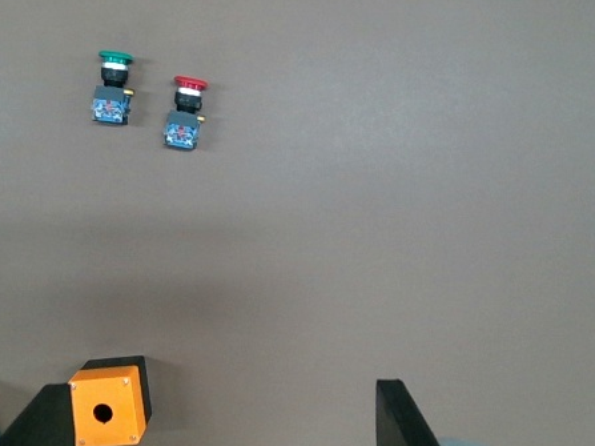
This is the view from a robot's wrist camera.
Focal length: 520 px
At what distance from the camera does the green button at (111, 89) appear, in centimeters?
Approximately 54.8 centimetres.
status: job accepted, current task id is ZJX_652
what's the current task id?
the current task id is ZJX_652.
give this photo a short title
two push buttons and a box
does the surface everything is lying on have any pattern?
no, it's a plain grey surface with just some soft shadows on it.
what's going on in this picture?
a gripper's black fingers are over a plain grey surface with a green push button, a red push button and an orange and black box with a round hole in it.
